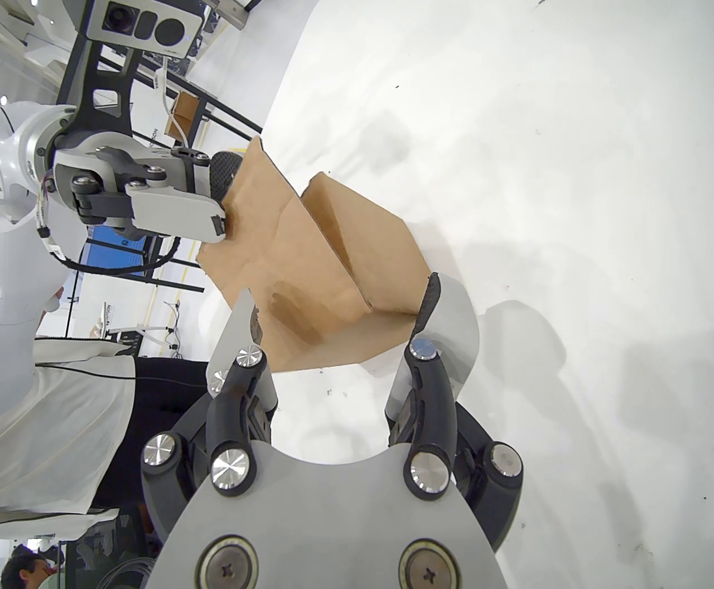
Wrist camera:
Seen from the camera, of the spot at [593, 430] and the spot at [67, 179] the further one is the spot at [67, 179].
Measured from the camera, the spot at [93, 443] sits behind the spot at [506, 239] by 0.352 m.
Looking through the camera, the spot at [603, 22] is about 0.120 m away.
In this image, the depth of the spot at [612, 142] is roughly 0.114 m.
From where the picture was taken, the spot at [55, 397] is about 0.479 m away.
